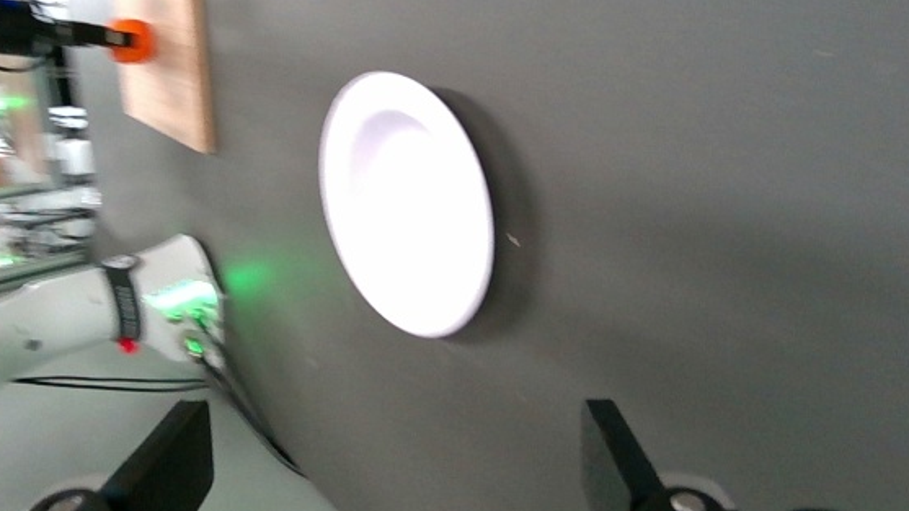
<question>camera view, up or down, to get the fingers pointed at the glossy white plate near column 405, row 191</question>
<answer>Up.</answer>
<question>Along the approach direction, how far must the gripper still advance to reach the glossy white plate near column 405, row 191?</question>
<answer>Around 15.2 inches.</answer>
